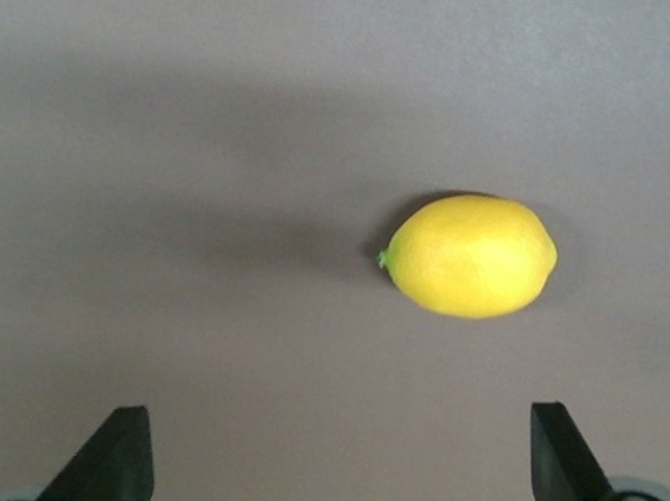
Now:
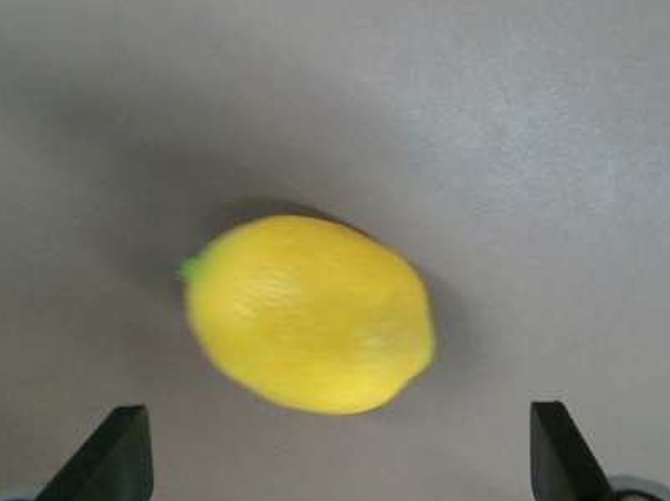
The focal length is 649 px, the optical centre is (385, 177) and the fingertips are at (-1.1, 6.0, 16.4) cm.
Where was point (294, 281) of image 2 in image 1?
[459, 241]
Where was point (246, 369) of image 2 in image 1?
[448, 304]
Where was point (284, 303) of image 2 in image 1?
[458, 256]
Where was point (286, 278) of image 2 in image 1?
[453, 241]
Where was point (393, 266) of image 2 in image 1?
[513, 209]
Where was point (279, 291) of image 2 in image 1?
[453, 251]
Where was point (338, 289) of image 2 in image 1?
[486, 235]
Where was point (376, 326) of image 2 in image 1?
[517, 250]
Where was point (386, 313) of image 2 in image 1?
[520, 240]
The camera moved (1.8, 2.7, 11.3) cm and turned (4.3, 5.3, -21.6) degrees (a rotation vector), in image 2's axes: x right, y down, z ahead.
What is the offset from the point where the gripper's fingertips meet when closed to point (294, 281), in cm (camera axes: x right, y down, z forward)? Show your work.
Same point in image 1: (459, 241)
Lens distortion: small
Corrected for the turn = (459, 241) rotated by (-4.3, -5.3, 21.6) degrees = (363, 301)
Disparity in x = 363 - 294 = 69 px
Pixels from centre = 363 - 385 = -22 px
Depth = (focal length · move right - pixels from centre · move ahead) / disparity = (649 · 1.8 - (-22) · 11.3) / 69 = (1168.2 - (-248.6)) / 69 = 1416.8 / 69 = 20.5 cm
Right of the camera = (x - centre x) · depth / focal length = (294 - 385) · 20.5 / 649 = -2.9 cm
Down from the camera = (y - centre y) · depth / focal length = (281 - 177) · 20.5 / 649 = 3.3 cm
Offset = (right, down, depth) - fingertips = (-2.9, 3.3, 20.5) - (-1.1, 6.0, 16.4) = (-1.8, -2.7, 4.1) cm
Would the fingertips close on that exact spot? no
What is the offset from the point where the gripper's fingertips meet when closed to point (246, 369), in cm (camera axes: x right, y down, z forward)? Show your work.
Same point in image 1: (448, 304)
Lens distortion: small
Corrected for the turn = (448, 304) rotated by (-4.3, -5.3, 21.6) degrees = (329, 357)
Disparity in x = 329 - 246 = 83 px
Pixels from centre = 329 - 385 = -56 px
Depth = (focal length · move right - pixels from centre · move ahead) / disparity = (649 · 1.8 - (-56) · 11.3) / 83 = (1168.2 - (-632.8)) / 83 = 1801 / 83 = 21.7 cm
Right of the camera = (x - centre x) · depth / focal length = (246 - 385) · 21.7 / 649 = -4.6 cm
Down from the camera = (y - centre y) · depth / focal length = (369 - 177) · 21.7 / 649 = 6.4 cm
Offset = (right, down, depth) - fingertips = (-4.6, 6.4, 21.7) - (-1.1, 6.0, 16.4) = (-3.5, 0.4, 5.3) cm
Would the fingertips close on that exact spot? no
